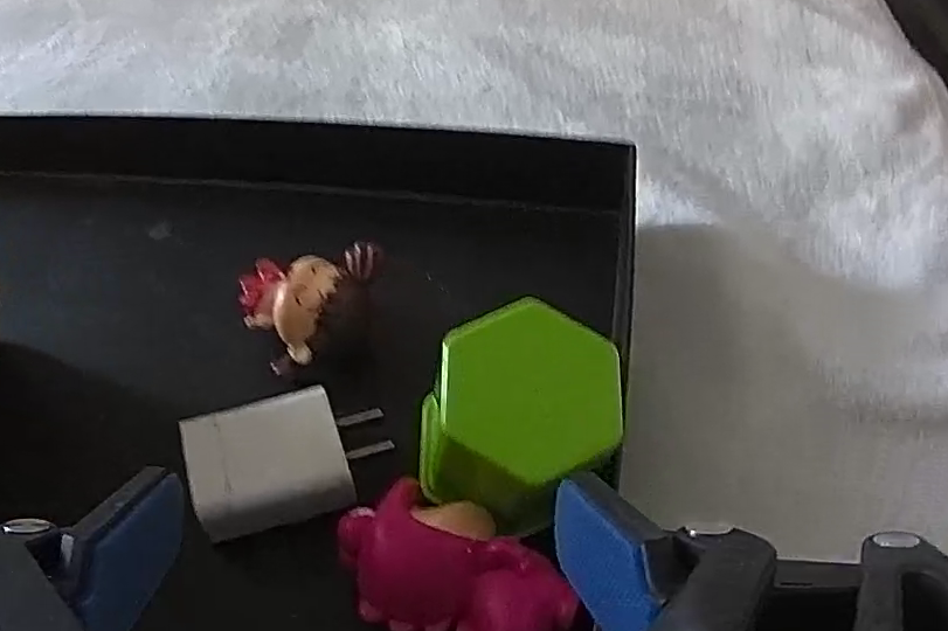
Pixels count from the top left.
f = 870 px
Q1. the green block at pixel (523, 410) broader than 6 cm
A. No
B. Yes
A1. A

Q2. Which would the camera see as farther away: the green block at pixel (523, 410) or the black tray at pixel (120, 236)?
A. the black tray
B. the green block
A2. A

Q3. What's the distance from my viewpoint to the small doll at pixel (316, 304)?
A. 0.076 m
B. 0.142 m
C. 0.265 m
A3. C

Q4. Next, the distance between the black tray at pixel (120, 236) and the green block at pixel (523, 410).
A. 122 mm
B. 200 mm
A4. B

